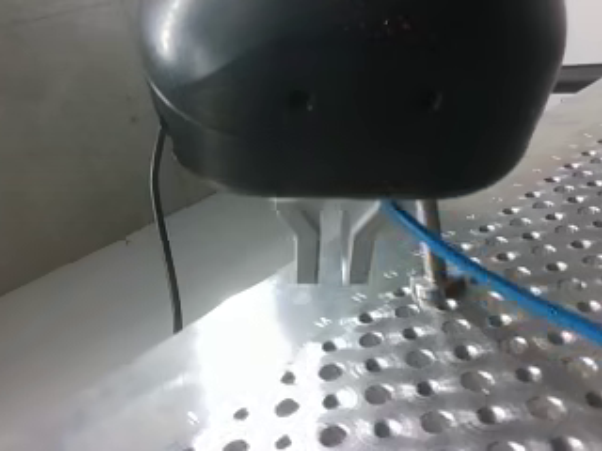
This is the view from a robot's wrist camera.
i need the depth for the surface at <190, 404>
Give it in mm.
Close to 183 millimetres.
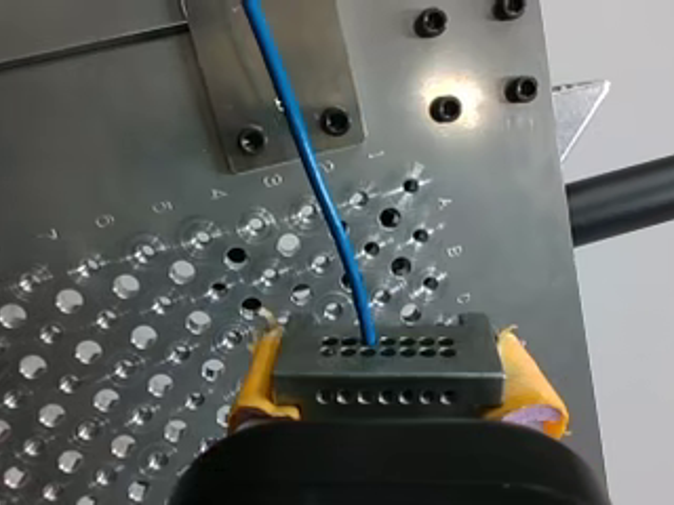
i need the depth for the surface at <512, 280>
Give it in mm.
Close to 253 millimetres.
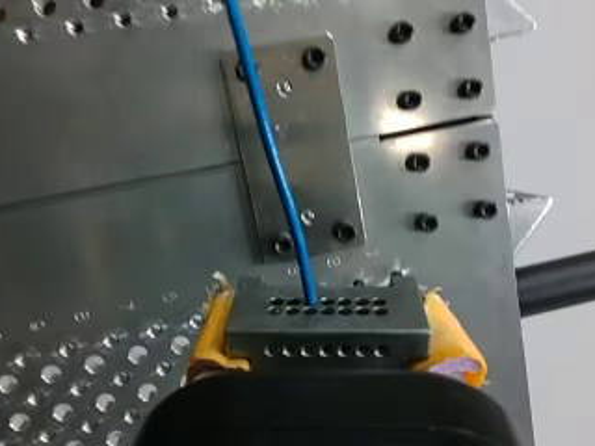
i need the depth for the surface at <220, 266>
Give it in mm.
Close to 265 millimetres.
